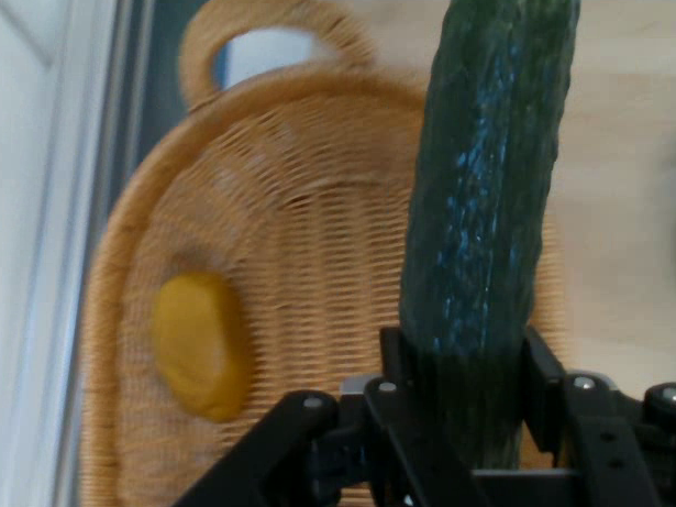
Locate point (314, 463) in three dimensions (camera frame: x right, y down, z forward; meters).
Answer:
(-0.004, 0.040, 0.127)

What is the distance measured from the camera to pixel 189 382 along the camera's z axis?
1.239 ft

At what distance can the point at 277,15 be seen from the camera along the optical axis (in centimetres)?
33.3

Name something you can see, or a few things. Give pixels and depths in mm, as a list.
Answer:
- long cucumber [486, 206]: 150 mm
- yellow potato [201, 342]: 379 mm
- wicker basket [313, 206]: 420 mm

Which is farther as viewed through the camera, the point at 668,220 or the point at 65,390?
the point at 65,390

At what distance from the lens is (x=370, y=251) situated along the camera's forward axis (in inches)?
15.71

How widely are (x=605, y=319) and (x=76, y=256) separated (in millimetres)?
388

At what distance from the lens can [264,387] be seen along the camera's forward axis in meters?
0.409

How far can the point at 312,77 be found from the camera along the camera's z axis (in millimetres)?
361

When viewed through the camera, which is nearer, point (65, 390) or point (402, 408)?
point (402, 408)

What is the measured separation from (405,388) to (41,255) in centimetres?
47.2

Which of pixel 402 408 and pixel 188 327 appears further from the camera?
pixel 188 327

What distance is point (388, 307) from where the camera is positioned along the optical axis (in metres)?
0.386

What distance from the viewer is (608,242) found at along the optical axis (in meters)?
0.357

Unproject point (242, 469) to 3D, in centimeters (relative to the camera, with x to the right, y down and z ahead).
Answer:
(-1.6, 3.6, 11.2)

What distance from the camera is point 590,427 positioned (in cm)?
11.3

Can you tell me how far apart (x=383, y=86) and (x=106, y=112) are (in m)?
0.300

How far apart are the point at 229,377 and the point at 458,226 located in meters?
0.254
